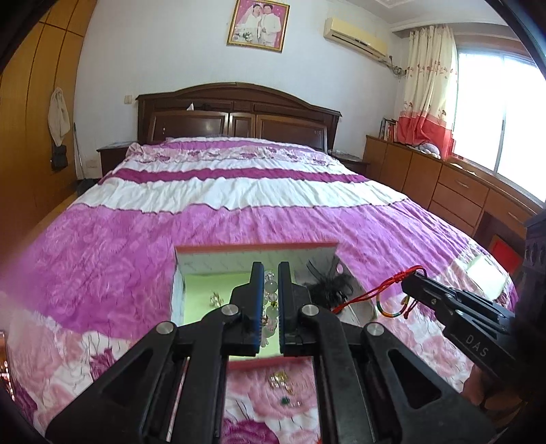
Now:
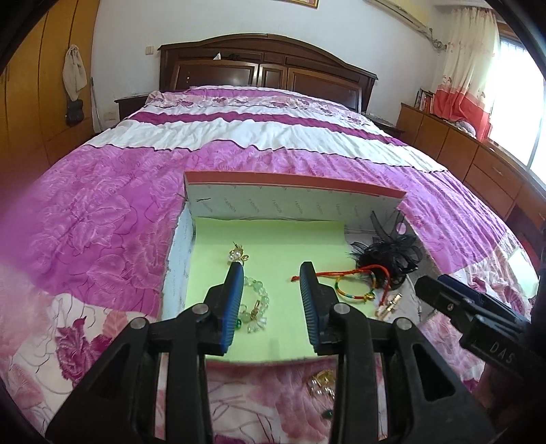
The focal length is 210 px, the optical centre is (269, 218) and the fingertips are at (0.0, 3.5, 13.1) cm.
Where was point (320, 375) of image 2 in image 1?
[277, 374]
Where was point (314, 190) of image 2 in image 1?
[264, 251]
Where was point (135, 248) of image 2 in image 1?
[142, 297]
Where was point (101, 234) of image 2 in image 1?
[114, 287]
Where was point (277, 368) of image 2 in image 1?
[247, 370]
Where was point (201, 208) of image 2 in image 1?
[188, 268]
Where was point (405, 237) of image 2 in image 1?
[342, 275]
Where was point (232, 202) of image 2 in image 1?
[208, 264]
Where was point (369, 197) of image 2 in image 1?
[308, 250]
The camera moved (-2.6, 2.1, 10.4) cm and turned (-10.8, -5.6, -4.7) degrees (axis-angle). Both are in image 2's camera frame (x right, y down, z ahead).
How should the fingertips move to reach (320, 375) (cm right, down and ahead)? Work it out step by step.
Same point in image 1: (277, 374)
Lens distortion: too large to triangulate
Depth ≈ 13.7 cm
Right of the camera ≈ 4.3 cm
Down from the camera ≈ 13.3 cm
From the fingertips = (right, down, depth) - fingertips = (4.3, 13.3, 13.7) - (0.0, 3.5, 13.1) = (4.3, 9.8, 0.6) cm
Between the fingers? no
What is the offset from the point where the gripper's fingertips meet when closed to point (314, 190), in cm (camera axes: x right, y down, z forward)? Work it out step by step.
Same point in image 1: (264, 251)
Lens distortion: small
Corrected for the turn = (264, 251) rotated by (10.8, 5.6, 4.7) degrees = (283, 212)
Parallax in x = 283 - 314 = -31 px
Pixels from centre = 283 - 269 = 14 px
Depth = (focal length × move right - pixels from centre × move ahead) / parallax = (210 × (-2.6) - 14 × 10.4) / (-31) = (-546 - 145.6) / (-31) = -691.6 / (-31) = 22.3 cm
Right of the camera = (x - centre x) × depth / focal length = (314 - 269) × 22.3 / 210 = 4.8 cm
Down from the camera = (y - centre y) × depth / focal length = (190 - 218) × 22.3 / 210 = -3.0 cm
From the fingertips = (right, down, depth) - fingertips = (4.8, -3.0, 22.3) - (0.0, 3.5, 13.1) = (4.8, -6.5, 9.2) cm
Between the fingers? no
